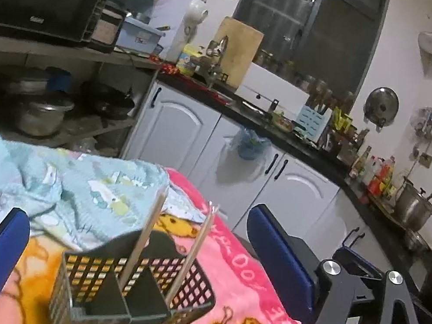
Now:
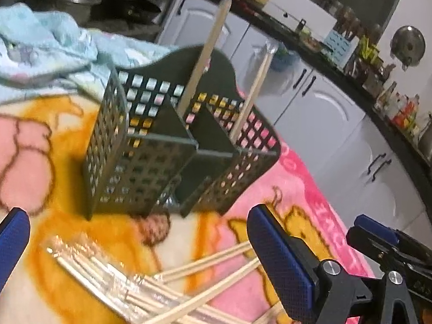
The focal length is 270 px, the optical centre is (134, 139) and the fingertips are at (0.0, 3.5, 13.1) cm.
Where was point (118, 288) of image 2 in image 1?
out of view
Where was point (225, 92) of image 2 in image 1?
[166, 254]
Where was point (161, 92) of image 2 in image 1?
[107, 264]
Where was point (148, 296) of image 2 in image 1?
out of view
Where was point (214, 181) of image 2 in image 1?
out of view
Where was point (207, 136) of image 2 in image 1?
[145, 299]
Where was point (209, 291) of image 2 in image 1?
out of view
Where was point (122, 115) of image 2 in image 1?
[70, 297]
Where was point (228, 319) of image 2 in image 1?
out of view
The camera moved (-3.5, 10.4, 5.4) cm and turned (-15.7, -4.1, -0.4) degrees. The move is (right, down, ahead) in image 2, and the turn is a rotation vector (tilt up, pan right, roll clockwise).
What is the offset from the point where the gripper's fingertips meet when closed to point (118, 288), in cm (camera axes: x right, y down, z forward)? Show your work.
In image 1: out of view, so can't triangulate
Estimated depth ≈ 19.6 cm
Right of the camera ≈ -1.3 cm
Down from the camera ≈ 12.2 cm
From the fingertips = (right, down, depth) − fingertips = (-1.3, 12.2, 19.6) − (0.0, 3.5, 13.1) = (-1.3, 8.7, 6.5) cm
Between the fingers? no
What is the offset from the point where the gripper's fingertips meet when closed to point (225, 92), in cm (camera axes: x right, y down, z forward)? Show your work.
In image 1: (166, 254)
Lens distortion: too large to triangulate
Estimated depth ≈ 27.1 cm
Right of the camera ≈ 9.6 cm
Down from the camera ≈ -5.0 cm
From the fingertips = (right, down, depth) − fingertips = (9.6, -5.0, 27.1) − (0.0, 3.5, 13.1) = (9.6, -8.5, 14.0) cm
Between the fingers? no
